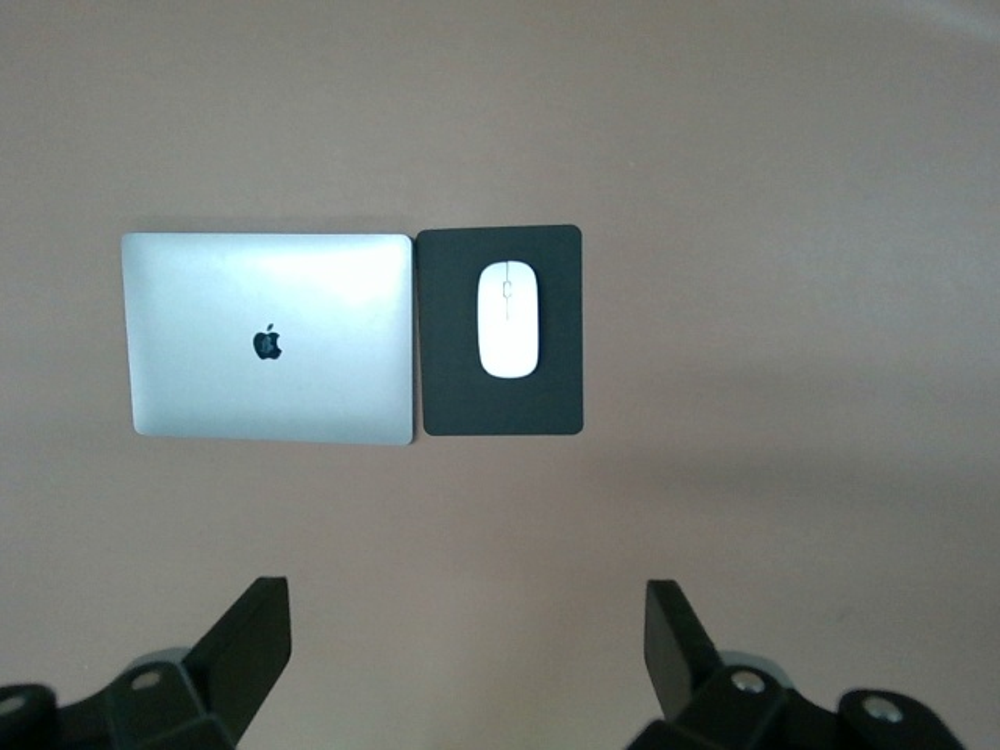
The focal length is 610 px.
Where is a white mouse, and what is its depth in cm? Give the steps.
Pixel: (508, 285)
Endpoints: (508, 261), (508, 377)
Size in pixels = 377 - 261 = 116 px
Real size ≈ 11.3 cm
Depth = focal length · real size / size in pixels = 610 · 11.3 / 116 = 59.4 cm
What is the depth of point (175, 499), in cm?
65.6
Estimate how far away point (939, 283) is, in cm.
57.4
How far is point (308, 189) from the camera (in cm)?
60.3
